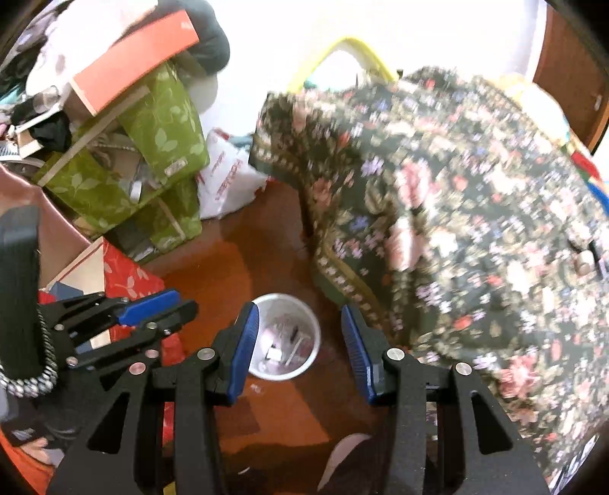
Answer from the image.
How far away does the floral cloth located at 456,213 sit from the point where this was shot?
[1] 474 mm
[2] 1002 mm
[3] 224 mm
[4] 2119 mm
[3]
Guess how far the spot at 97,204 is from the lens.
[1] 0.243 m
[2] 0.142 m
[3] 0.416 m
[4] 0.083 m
[3]
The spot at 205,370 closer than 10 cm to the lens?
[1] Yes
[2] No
[1]
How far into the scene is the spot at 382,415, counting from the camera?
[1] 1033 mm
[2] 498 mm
[2]
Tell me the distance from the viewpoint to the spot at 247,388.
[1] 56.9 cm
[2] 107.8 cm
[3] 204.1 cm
[1]
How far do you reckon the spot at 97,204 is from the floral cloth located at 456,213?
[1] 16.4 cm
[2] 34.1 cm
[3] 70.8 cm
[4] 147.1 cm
[3]
